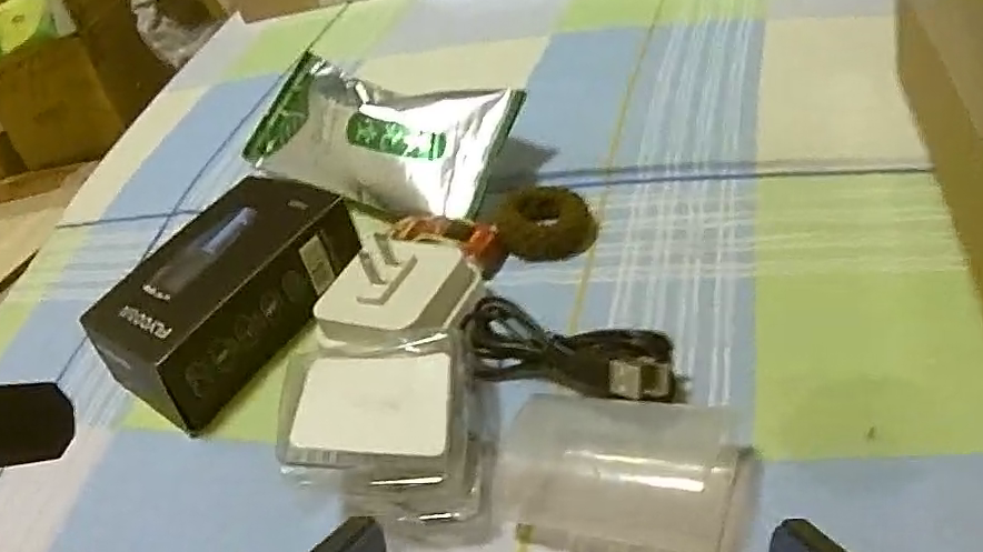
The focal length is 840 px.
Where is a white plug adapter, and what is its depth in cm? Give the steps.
Position in the image: (397, 290)
Edges: (329, 287), (479, 293)
Apparent size = √((479 − 329)² + (293 − 287)²) = 150 px
Actual size ≈ 6.7 cm
Depth = focal length × actual size ÷ apparent size = 840 × 6.7 ÷ 150 = 37.5 cm
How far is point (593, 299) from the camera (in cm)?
36.0
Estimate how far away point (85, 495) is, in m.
0.33
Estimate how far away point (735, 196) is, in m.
0.39
